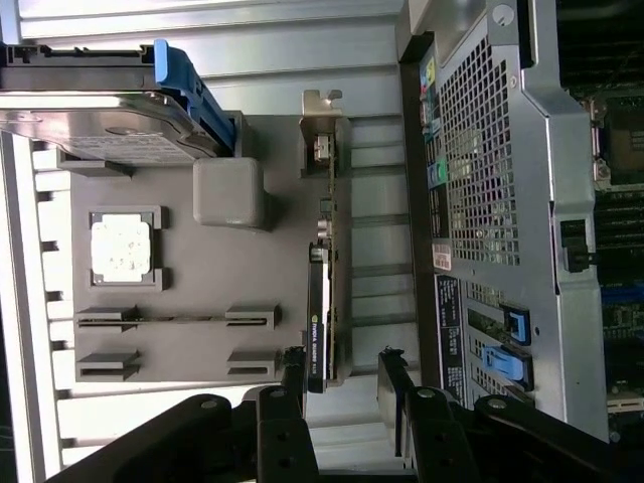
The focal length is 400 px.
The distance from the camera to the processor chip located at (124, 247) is 292 mm.
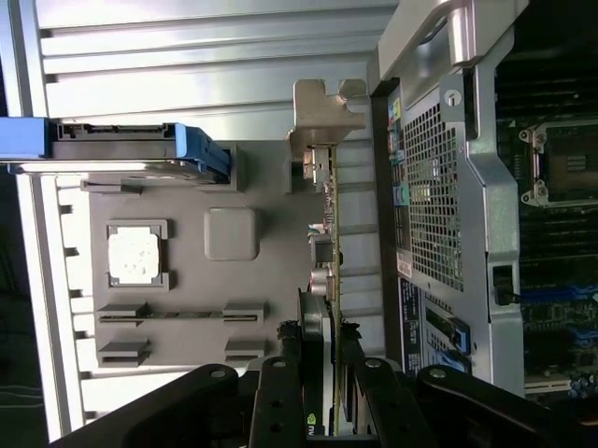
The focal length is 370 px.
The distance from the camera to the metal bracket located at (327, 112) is 124 mm.
